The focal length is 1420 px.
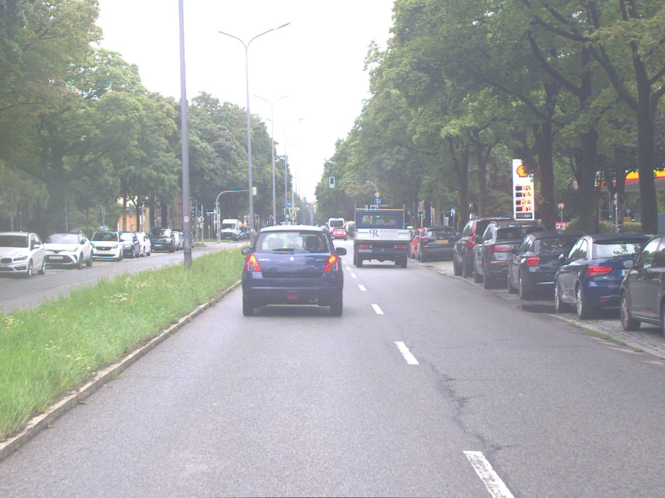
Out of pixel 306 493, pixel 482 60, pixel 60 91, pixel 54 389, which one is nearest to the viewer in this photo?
pixel 306 493

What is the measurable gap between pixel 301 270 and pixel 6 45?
72.7 ft

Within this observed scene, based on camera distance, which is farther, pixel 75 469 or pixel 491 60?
pixel 491 60

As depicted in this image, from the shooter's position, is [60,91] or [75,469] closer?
[75,469]

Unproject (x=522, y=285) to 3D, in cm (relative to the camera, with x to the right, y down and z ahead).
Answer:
(435, 83, 3271)

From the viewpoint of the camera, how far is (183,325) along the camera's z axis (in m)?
20.0

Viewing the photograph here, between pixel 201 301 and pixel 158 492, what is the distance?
15.3m

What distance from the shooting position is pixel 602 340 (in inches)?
767

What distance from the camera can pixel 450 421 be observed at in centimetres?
1119

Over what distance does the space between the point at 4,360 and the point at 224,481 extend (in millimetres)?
3941

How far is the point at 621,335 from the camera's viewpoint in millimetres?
20010

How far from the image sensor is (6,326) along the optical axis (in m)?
15.2

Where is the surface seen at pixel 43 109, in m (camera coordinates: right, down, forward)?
(-12.23, -5.87, 59.98)

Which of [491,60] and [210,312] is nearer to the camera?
[210,312]

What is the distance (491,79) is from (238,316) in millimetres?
17016

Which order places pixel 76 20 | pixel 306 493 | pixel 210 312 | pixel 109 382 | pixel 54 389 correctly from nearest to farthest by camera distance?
pixel 306 493, pixel 54 389, pixel 109 382, pixel 210 312, pixel 76 20

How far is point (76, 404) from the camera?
11417 mm

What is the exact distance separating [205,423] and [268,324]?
10999 mm

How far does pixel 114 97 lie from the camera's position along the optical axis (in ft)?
232

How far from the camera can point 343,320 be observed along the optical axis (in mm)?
22699

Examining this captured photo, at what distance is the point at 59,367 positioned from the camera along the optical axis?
11.5m

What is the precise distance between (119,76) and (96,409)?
6210cm

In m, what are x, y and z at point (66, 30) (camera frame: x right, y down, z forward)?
(-9.30, -7.59, 49.71)
